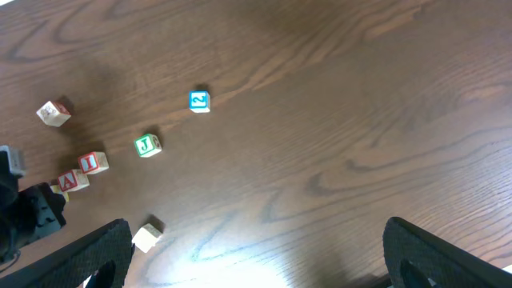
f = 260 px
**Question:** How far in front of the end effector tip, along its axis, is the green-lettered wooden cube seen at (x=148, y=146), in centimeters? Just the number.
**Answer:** 31.4

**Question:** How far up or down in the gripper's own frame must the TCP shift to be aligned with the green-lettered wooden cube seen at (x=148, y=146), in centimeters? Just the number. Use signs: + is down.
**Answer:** 11.3

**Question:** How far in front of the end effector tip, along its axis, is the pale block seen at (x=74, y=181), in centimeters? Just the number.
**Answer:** 28.7

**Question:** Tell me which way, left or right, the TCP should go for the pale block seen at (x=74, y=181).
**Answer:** left

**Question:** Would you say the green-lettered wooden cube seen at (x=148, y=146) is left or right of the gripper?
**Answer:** left

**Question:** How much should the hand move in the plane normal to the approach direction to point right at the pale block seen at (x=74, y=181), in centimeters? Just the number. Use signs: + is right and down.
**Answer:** (-29.9, 16.3)

